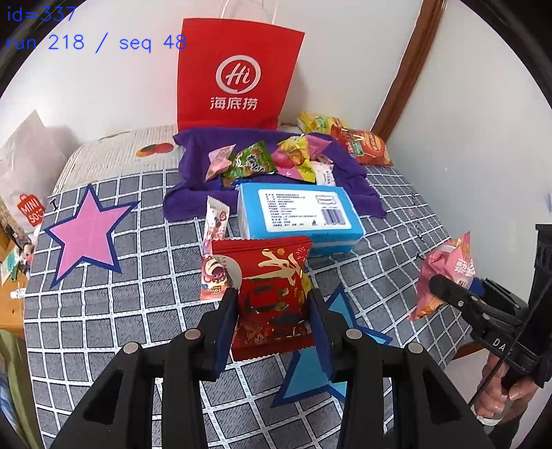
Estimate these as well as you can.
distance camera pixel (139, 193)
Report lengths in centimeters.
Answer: Around 28.5 centimeters.
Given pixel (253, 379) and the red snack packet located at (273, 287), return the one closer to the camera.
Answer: The red snack packet located at (273, 287) is nearer.
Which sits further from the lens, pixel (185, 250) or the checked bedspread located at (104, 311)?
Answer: Probably pixel (185, 250).
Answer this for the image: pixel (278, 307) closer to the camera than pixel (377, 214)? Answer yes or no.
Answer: yes
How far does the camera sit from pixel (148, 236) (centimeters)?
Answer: Depth: 25.1 centimeters.
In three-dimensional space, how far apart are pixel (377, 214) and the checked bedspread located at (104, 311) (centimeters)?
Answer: Looks like 46.7 centimeters.
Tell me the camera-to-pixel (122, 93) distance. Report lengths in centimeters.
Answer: Depth: 30.8 centimeters.
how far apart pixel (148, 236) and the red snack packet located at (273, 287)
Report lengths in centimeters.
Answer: That's roughly 22.5 centimeters.
